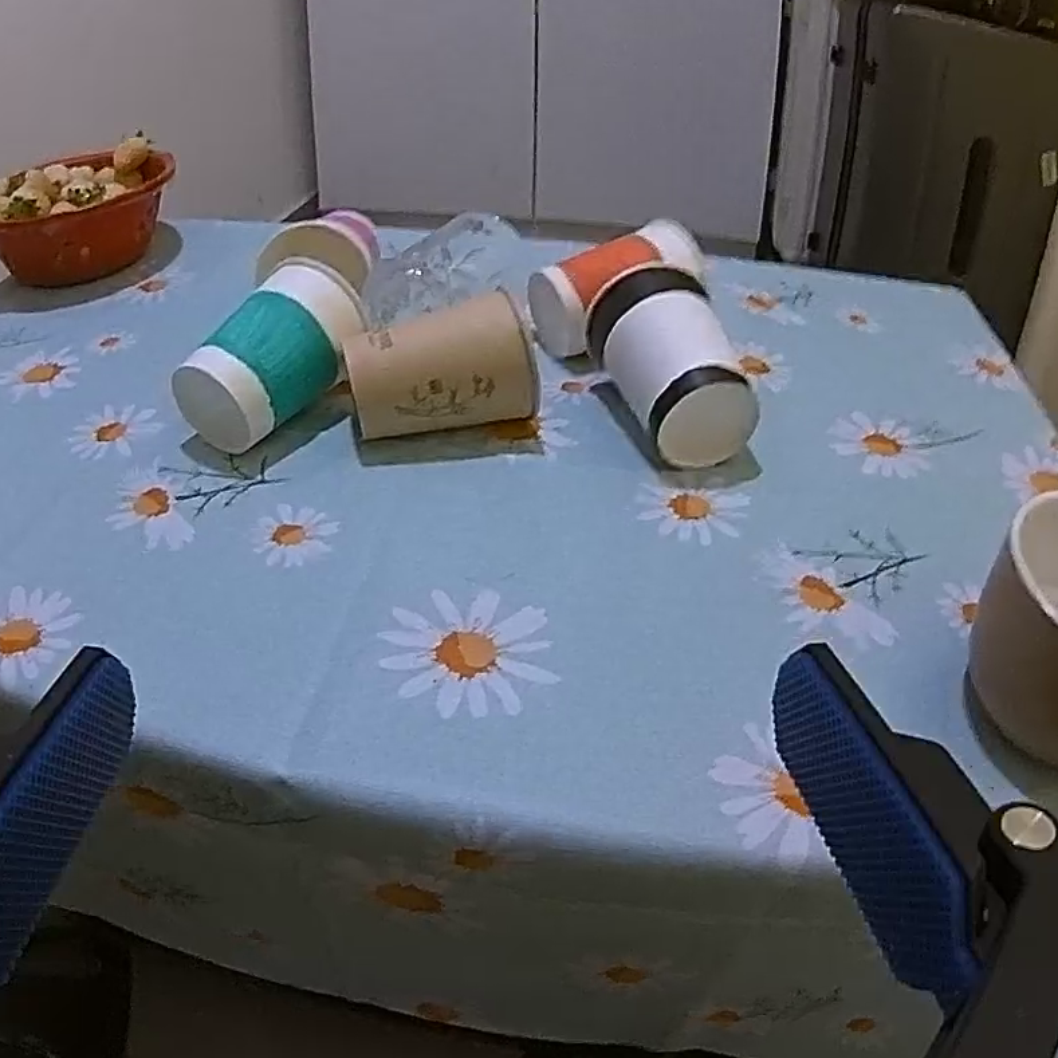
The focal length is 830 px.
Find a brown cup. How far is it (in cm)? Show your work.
Pixel: (445, 382)
Endpoints: (348, 379), (532, 352)
Size in pixels = √((532 − 348)² + (379 − 352)²) = 186 px
Physical size ≈ 8.9 cm
Depth = focal length × physical size / size in pixels = 830 × 8.9 / 186 = 39.7 cm
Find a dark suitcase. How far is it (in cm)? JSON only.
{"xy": [955, 148], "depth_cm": 101.7}
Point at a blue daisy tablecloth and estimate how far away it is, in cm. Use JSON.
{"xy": [325, 617], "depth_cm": 31.8}
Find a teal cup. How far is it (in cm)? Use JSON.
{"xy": [271, 356], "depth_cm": 39.8}
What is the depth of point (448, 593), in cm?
33.0
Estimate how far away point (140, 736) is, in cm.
26.8
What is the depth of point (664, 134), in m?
1.625
